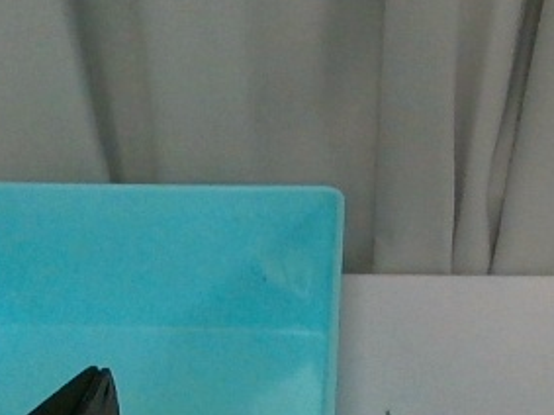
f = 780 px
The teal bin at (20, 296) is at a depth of 0.50 metres.
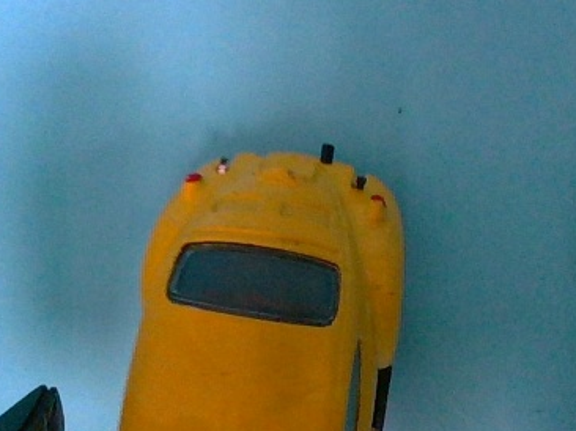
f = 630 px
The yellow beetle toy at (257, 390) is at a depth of 0.09 metres.
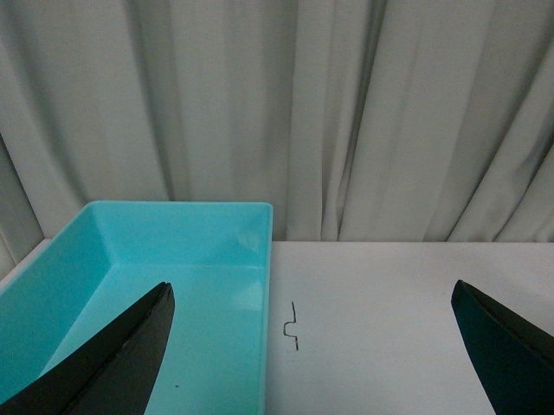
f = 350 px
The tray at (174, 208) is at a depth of 0.45 metres.
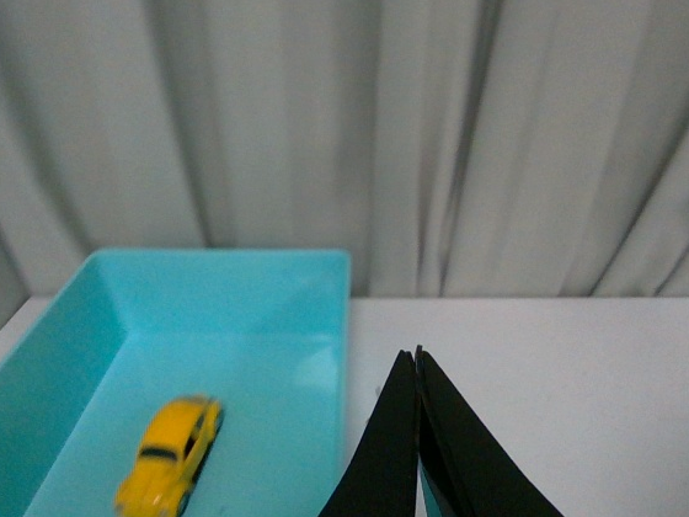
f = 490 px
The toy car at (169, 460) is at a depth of 0.35 metres.
